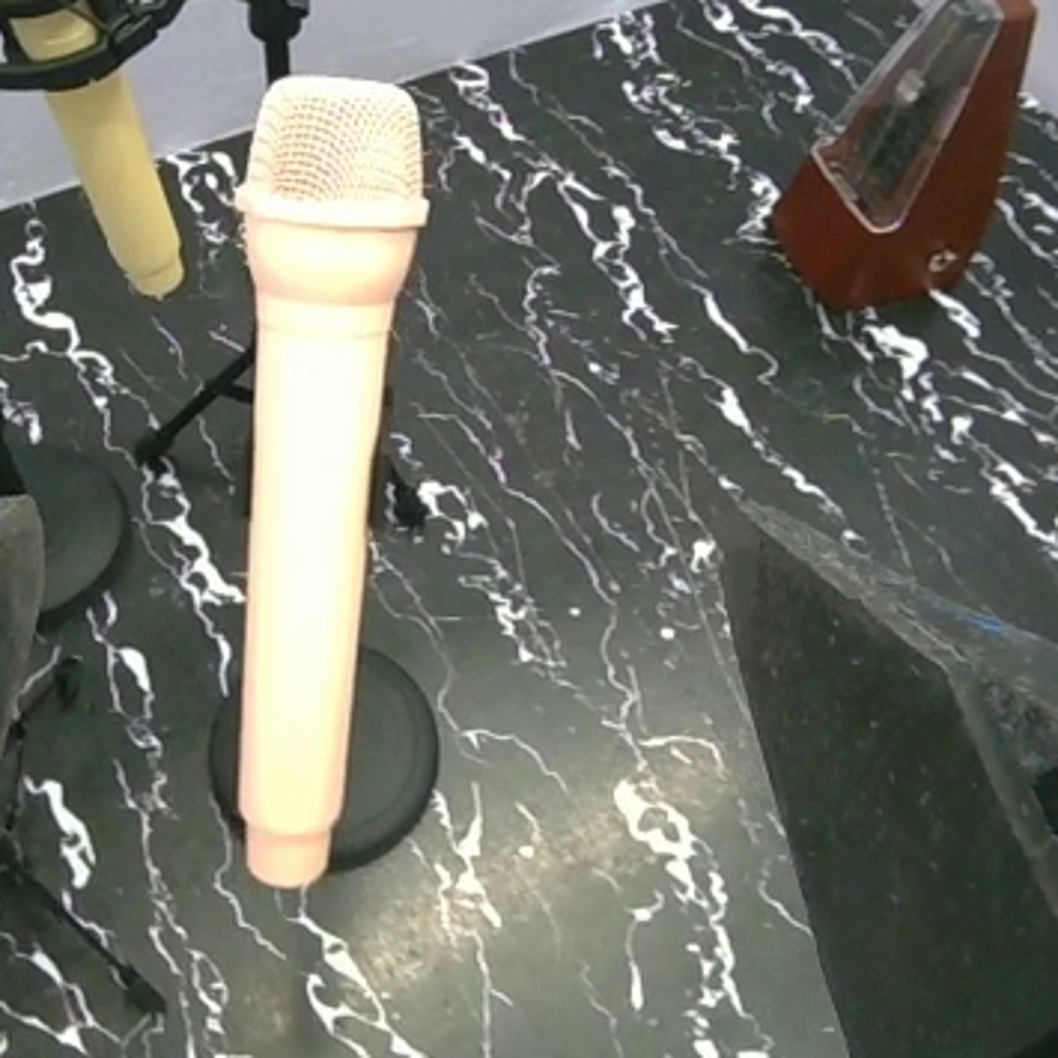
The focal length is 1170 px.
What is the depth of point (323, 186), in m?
0.285
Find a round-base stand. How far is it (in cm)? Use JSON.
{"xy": [394, 728], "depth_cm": 57.2}
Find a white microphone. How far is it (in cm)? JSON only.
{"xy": [335, 207], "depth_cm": 28.5}
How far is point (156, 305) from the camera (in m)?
0.725
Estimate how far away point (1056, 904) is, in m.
0.076
